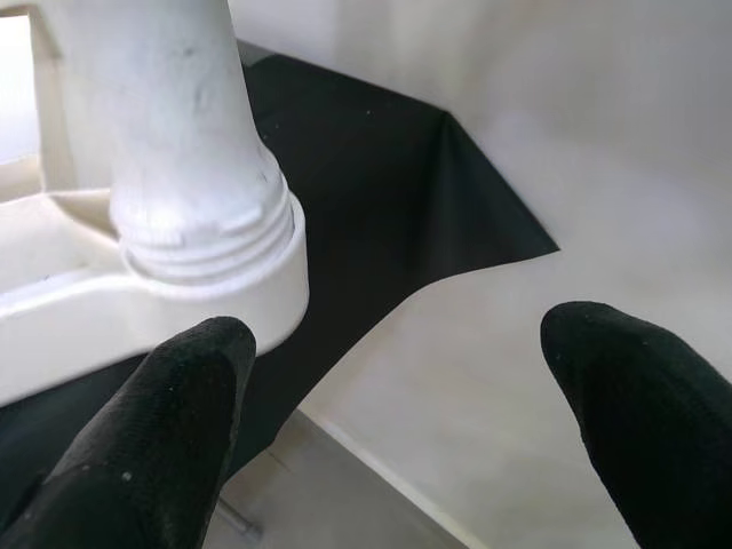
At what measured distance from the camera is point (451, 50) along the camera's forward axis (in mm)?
311

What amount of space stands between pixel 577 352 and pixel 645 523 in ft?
0.096

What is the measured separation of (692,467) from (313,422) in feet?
3.118

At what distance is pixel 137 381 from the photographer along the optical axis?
2.80 inches

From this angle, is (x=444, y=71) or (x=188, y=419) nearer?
(x=188, y=419)

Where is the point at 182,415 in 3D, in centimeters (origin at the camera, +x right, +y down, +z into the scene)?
(-2.8, 2.1, 6.9)

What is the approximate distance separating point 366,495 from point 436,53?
816mm

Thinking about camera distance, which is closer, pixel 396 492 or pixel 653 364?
pixel 653 364

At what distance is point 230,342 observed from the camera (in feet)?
0.294

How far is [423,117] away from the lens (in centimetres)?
34.9

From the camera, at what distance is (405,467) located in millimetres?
809

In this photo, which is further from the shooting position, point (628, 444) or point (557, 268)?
point (557, 268)

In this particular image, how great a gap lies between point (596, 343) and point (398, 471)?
815mm

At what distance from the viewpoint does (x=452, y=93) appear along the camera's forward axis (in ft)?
1.074

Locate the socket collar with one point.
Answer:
(269,286)

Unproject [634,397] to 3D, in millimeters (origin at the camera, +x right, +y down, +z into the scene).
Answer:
(42, 20, 74)

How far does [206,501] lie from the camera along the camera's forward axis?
7.0cm

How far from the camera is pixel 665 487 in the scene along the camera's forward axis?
0.219 feet
